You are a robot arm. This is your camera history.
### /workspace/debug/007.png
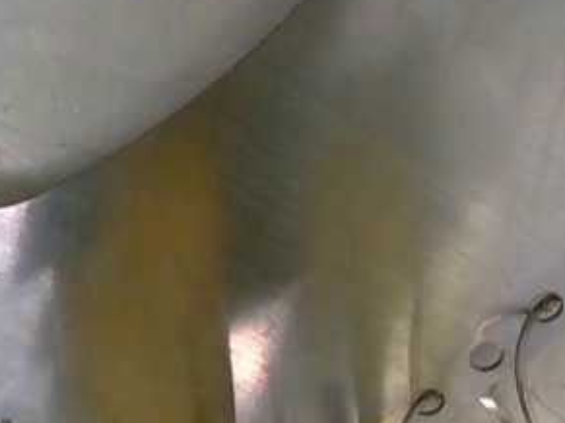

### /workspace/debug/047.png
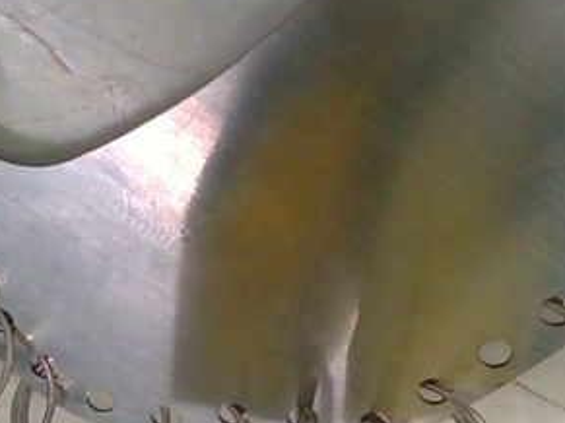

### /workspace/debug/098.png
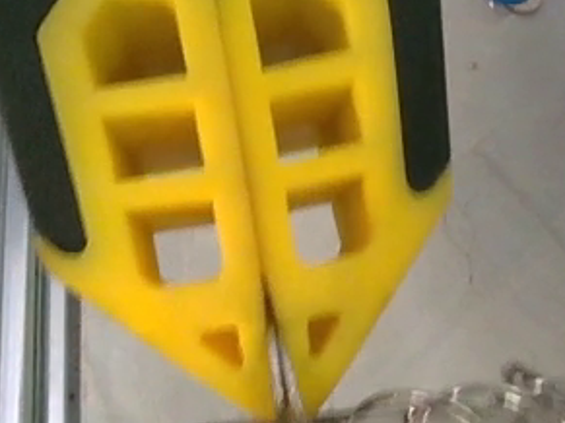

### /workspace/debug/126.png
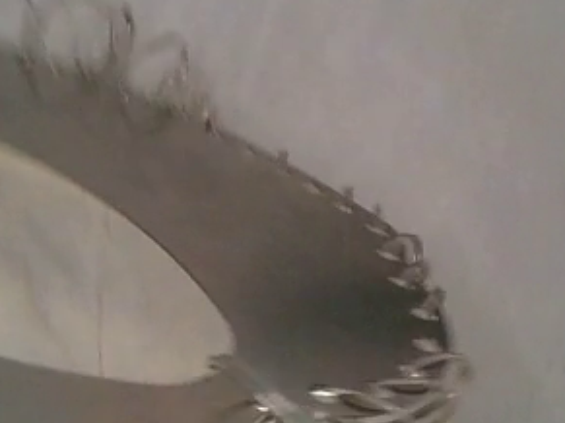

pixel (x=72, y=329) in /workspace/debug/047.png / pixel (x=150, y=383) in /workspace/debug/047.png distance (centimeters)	1.3
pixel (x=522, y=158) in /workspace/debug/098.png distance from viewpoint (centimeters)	32.1
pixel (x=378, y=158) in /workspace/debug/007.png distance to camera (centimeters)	8.8
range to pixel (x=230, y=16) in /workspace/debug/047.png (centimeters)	8.6
